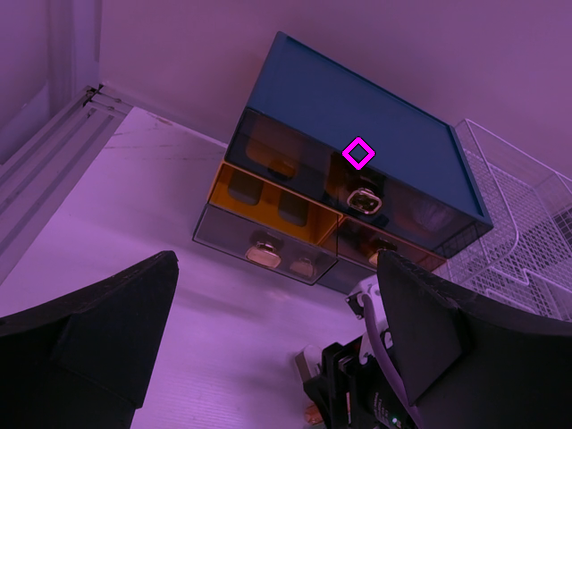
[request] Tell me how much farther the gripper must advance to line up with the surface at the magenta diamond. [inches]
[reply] Approx. 8.7 in.
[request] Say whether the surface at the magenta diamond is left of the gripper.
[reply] No
